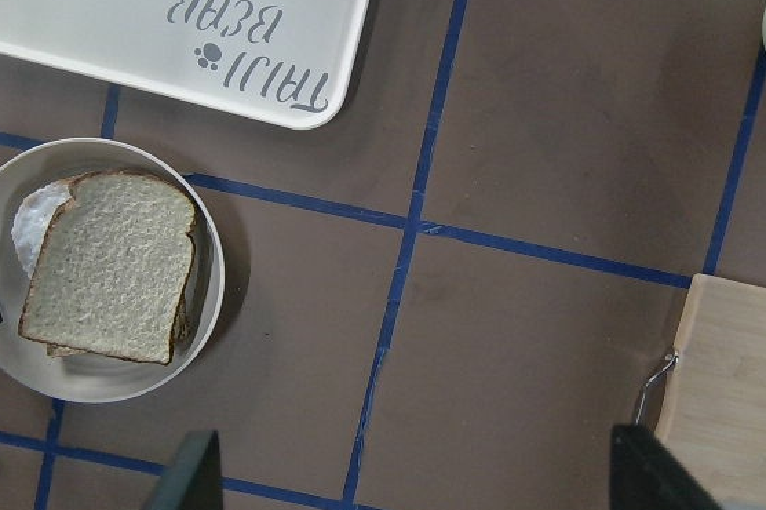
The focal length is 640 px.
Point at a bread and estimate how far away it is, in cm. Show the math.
Position in the image: (117, 252)
Opposite edges: (100, 353), (119, 172)
Size in pixels = √((119 - 100)² + (353 - 172)²) = 182 px
Physical size ≈ 13.4 cm
Distance from the camera = focal length × physical size / size in pixels = 640 × 13.4 / 182 = 47.1 cm
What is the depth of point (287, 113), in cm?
48.9
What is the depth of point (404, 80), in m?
0.488
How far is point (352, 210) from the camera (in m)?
0.498
